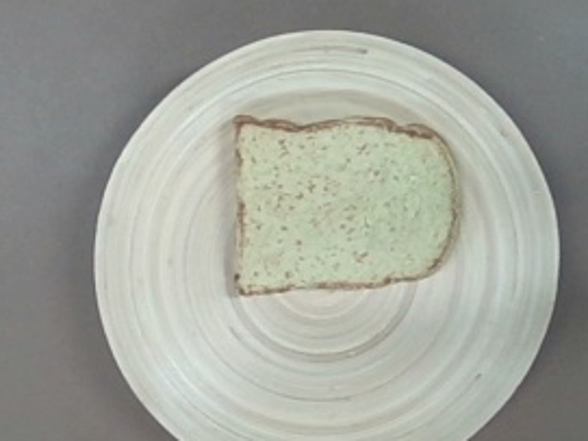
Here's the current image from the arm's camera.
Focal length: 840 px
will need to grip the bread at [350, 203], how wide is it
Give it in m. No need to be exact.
0.14 m.
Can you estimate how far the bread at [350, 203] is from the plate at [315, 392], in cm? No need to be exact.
13 cm.
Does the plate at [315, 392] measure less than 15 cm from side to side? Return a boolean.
False
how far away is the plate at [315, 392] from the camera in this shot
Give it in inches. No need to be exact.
23 in.
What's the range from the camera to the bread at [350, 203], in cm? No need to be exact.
55 cm.
